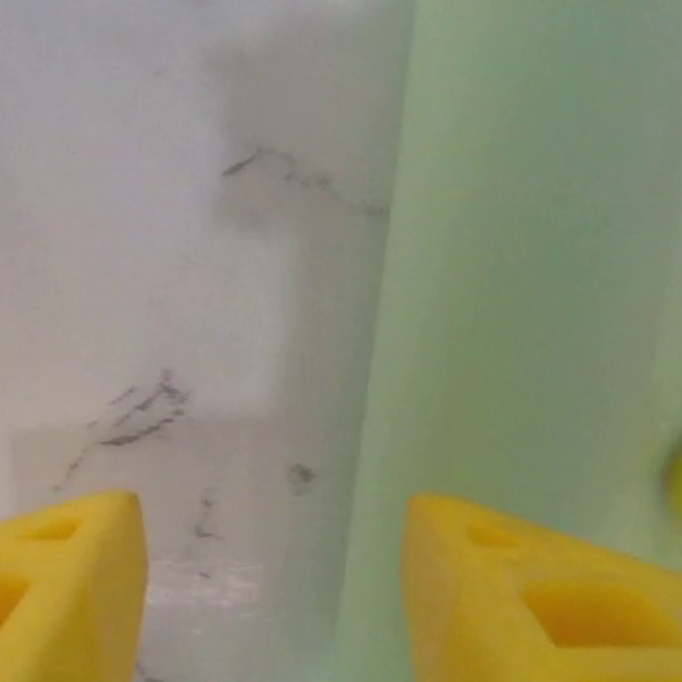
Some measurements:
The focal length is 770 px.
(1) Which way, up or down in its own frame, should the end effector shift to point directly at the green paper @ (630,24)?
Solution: up
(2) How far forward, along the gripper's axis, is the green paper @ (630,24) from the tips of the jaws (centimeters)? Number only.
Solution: 5.4
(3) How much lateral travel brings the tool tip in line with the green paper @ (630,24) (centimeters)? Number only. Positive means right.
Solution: +5.4
